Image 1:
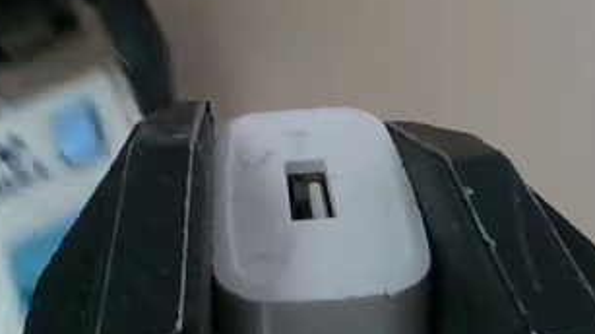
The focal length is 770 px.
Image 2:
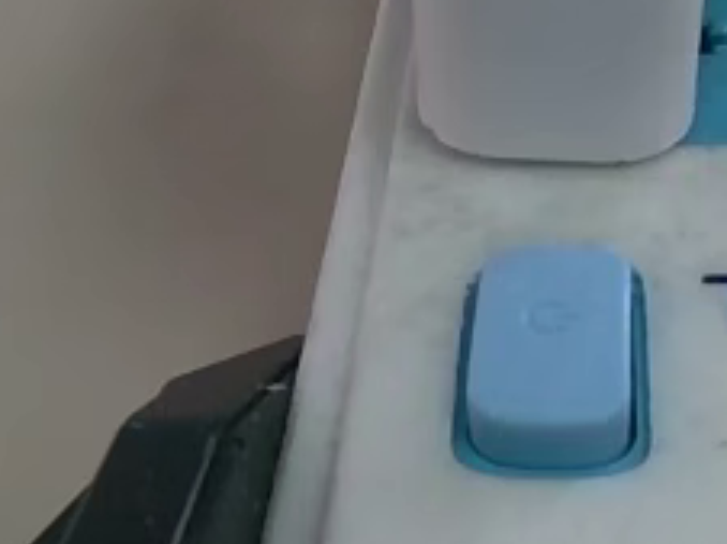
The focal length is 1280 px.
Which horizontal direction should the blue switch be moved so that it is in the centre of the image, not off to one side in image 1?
Right
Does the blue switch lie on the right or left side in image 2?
Right
